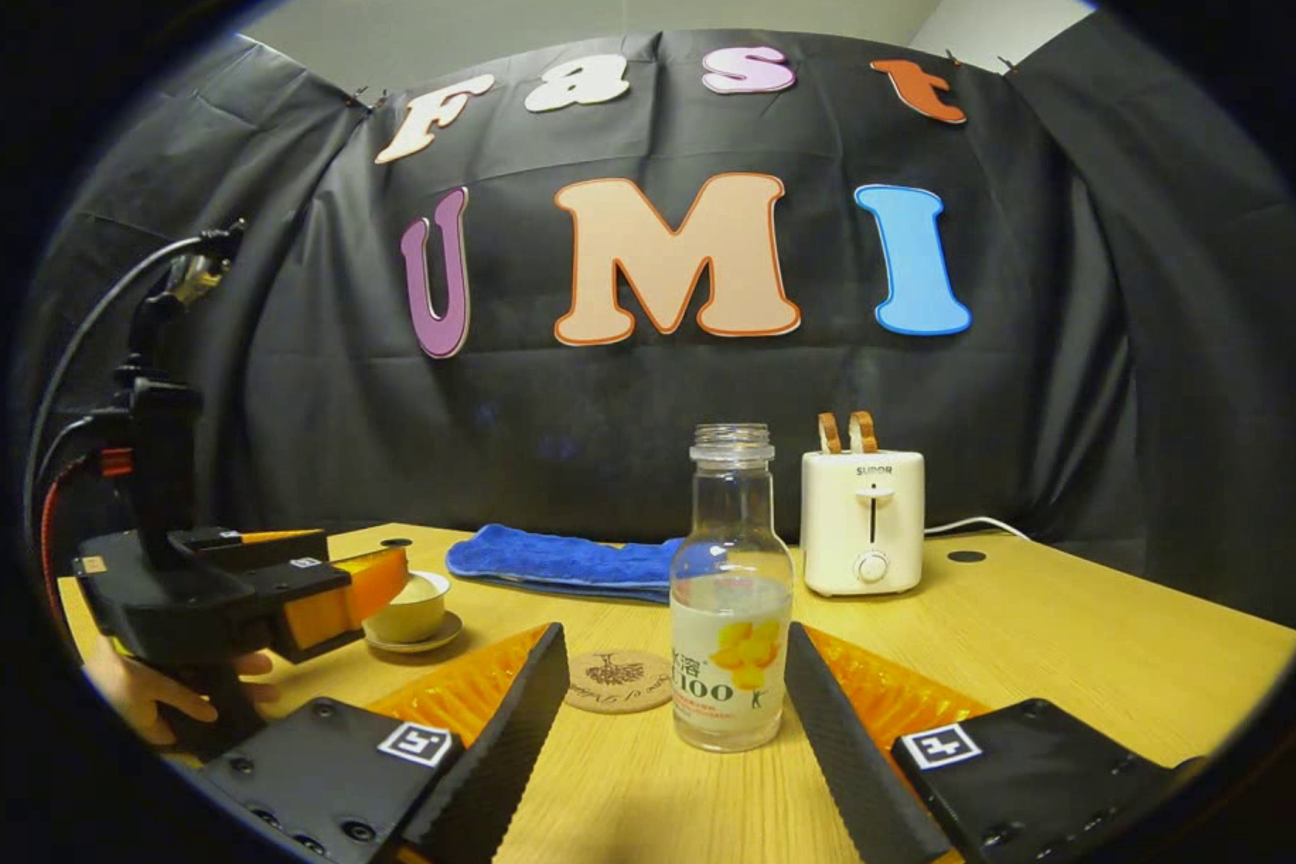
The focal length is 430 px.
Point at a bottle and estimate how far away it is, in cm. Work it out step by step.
Location: (732, 562)
Edges: (669, 588), (793, 588)
Size in pixels = 793 - 669 = 124 px
Physical size ≈ 5.7 cm
Distance from the camera = focal length * physical size / size in pixels = 430 * 5.7 / 124 = 19.8 cm
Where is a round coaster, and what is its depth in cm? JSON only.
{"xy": [618, 678], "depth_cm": 26.3}
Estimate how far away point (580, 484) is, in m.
0.66
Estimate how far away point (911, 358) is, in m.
0.57
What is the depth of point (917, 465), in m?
0.41
